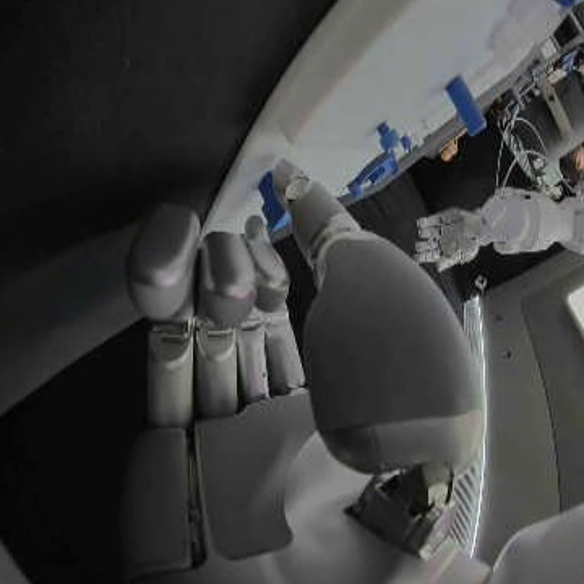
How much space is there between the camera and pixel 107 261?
0.339 feet

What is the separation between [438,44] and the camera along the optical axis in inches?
2.32

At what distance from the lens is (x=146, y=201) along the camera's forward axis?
0.294 ft

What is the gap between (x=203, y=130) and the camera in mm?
77

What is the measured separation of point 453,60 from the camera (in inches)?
3.01

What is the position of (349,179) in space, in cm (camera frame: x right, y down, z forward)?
(7.8, -12.2, 27.3)

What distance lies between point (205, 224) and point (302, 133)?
9.2cm

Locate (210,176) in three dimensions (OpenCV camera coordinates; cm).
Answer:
(-4.5, -4.9, 10.7)

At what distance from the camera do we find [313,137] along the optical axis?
9.0cm

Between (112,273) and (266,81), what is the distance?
13.0 centimetres

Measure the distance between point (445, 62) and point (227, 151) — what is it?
13.0 centimetres

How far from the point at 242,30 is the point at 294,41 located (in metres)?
0.023

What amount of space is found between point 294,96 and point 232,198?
0.231ft

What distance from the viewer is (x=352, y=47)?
54 millimetres

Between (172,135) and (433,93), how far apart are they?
0.564 feet

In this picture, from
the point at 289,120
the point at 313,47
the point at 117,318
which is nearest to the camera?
the point at 313,47

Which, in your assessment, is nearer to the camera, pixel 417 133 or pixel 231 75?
pixel 231 75

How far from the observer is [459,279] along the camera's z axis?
277.1 cm

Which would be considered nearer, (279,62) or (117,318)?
(279,62)

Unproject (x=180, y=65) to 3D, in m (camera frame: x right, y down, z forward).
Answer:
(-0.035, -0.053, 0.047)

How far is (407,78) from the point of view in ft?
0.262

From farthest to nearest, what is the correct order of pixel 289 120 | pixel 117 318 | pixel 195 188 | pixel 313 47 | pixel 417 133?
pixel 417 133, pixel 117 318, pixel 195 188, pixel 289 120, pixel 313 47

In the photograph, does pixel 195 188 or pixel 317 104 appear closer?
pixel 317 104
